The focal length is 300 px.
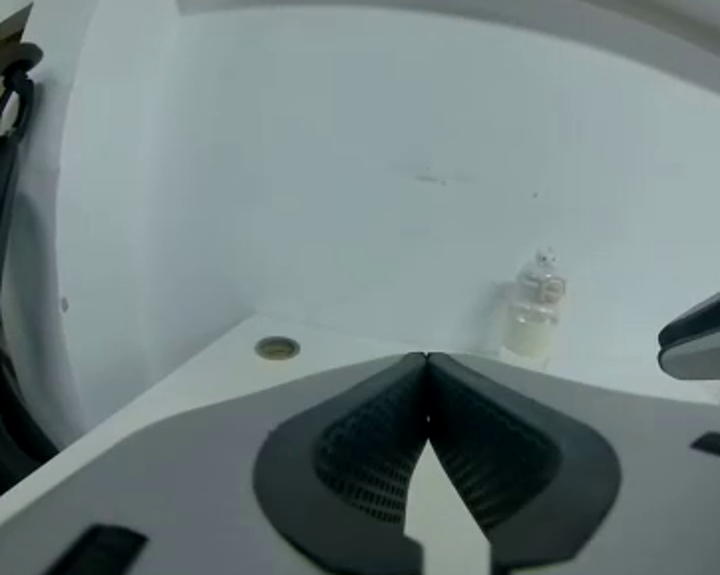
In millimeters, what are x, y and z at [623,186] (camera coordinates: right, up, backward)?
(430, 147, -353)

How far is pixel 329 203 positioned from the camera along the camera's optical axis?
0.472 metres

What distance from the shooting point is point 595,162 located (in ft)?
1.158

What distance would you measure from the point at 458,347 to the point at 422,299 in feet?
0.349

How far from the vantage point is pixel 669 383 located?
0.351m

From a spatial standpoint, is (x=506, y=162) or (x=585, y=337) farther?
(x=585, y=337)

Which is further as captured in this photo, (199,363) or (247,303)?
(247,303)

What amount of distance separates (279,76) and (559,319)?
0.636 metres

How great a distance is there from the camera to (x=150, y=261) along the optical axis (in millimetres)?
594

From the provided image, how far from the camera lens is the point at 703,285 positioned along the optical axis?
1.196 feet

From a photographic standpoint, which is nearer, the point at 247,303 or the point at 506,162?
the point at 506,162

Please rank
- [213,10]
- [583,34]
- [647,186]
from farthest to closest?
[213,10], [647,186], [583,34]

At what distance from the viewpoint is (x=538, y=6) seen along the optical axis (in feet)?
0.943

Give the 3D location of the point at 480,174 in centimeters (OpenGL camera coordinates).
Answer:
(18.0, 16.8, -40.5)

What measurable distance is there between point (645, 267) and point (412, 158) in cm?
46.0

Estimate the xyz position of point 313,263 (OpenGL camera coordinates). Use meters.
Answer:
(-0.078, 0.038, -0.510)

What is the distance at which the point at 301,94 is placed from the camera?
42.7 cm

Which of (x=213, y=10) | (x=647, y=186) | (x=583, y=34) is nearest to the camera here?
(x=583, y=34)

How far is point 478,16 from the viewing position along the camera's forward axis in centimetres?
32.0

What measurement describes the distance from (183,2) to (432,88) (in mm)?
551

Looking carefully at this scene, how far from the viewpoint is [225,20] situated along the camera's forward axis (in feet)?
1.356

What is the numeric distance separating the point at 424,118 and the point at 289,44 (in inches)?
10.66

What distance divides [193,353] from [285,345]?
0.926 feet
